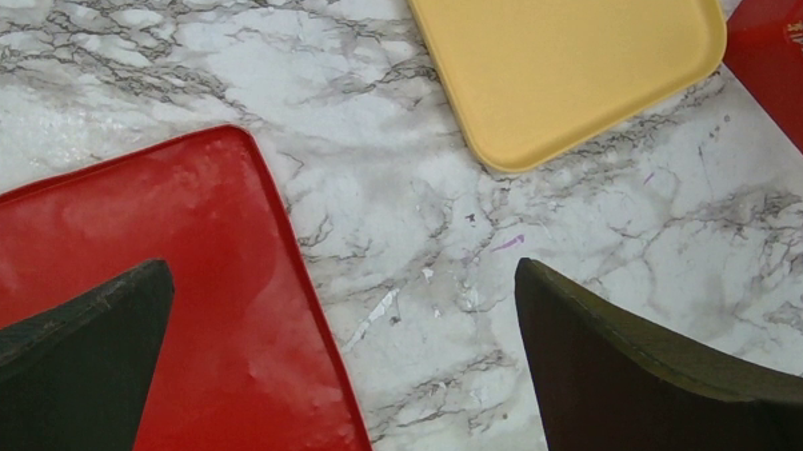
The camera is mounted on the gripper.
**Seen from the wrist camera, is moving the yellow tray @ (574,31) toward the red box @ (774,58) a move to the right or to the left?**
right

**Can you tell me whether moving the gripper 10 centimetres forward would leave its fingertips short of the red box @ (774,58)?**
Yes.

